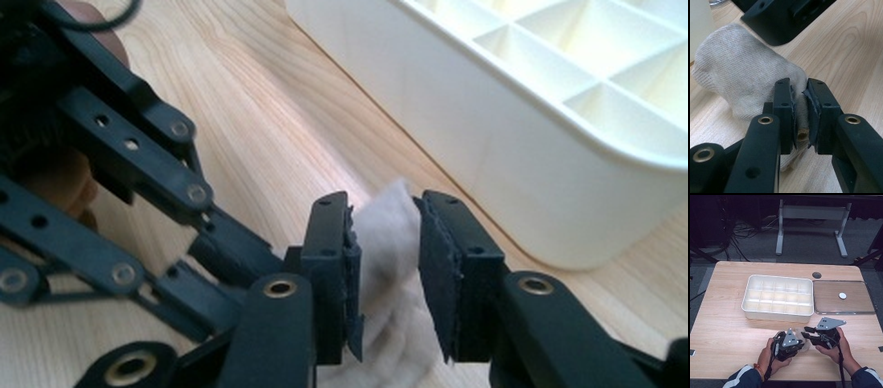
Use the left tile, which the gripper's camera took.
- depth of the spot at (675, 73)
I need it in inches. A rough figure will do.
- 8 inches or so.
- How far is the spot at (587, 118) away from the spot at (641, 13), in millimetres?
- Around 77 millimetres.
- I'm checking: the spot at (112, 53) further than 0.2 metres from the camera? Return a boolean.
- False
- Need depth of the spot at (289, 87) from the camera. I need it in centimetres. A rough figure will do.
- Roughly 25 centimetres.
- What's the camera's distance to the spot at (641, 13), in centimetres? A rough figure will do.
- Roughly 20 centimetres from the viewpoint.
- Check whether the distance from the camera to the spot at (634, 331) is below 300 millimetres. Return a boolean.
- True
